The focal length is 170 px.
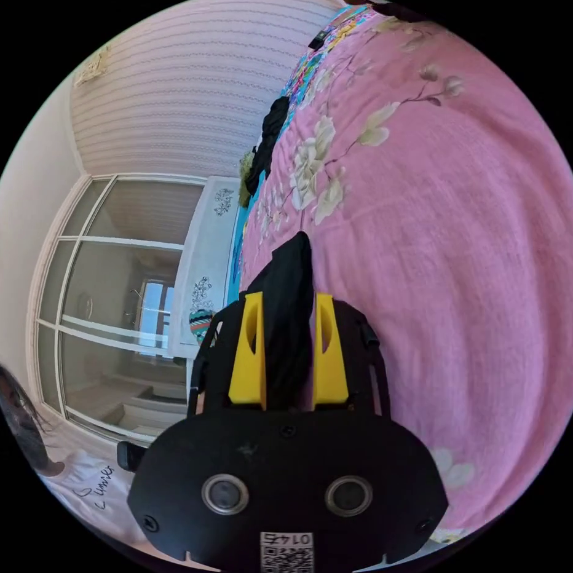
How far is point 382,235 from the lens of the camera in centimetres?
11.1

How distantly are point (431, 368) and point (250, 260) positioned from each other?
2.194 ft

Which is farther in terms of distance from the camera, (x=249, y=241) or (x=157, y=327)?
(x=157, y=327)

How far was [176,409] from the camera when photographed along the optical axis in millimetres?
2093

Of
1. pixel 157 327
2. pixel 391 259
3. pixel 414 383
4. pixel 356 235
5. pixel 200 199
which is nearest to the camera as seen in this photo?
pixel 414 383

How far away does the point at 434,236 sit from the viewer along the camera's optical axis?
2.87 inches

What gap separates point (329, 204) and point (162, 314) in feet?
6.121

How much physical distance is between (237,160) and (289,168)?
193.1cm

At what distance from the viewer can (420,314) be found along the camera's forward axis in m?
0.079

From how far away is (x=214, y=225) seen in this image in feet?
5.634

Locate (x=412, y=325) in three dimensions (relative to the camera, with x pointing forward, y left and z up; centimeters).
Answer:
(8.2, -7.4, -2.2)

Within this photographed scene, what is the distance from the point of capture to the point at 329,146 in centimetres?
20.3

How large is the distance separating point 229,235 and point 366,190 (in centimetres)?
179.8

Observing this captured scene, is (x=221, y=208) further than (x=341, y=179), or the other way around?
(x=221, y=208)

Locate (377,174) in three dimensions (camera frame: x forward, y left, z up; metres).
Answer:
(0.111, -0.072, 0.092)

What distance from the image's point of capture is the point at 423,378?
6.7cm

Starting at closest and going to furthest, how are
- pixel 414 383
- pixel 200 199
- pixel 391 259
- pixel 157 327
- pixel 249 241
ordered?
pixel 414 383, pixel 391 259, pixel 249 241, pixel 157 327, pixel 200 199

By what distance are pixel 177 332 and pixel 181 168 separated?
2002mm

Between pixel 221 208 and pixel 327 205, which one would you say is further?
pixel 221 208

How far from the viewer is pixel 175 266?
1.653m

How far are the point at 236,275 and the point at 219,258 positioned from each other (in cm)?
36.1

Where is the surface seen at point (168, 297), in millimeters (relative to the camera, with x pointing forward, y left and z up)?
(1556, 1231, -98)

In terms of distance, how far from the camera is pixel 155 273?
62.73 inches
